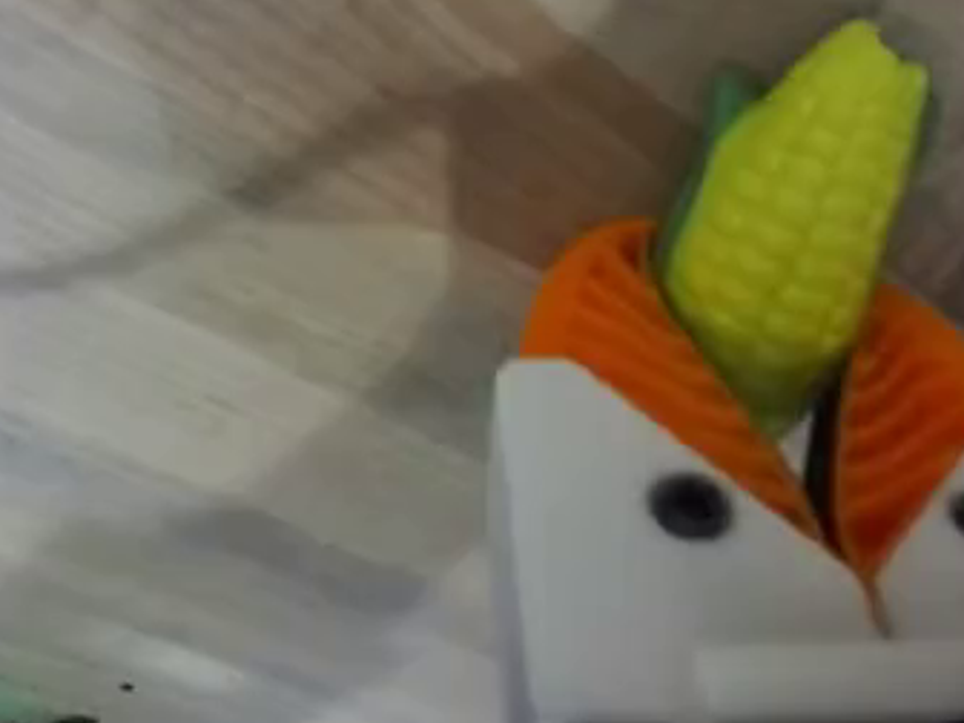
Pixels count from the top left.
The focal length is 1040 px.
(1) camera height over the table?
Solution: The camera is at 16.1 cm.
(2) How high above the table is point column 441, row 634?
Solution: Its height is 0.0 cm.
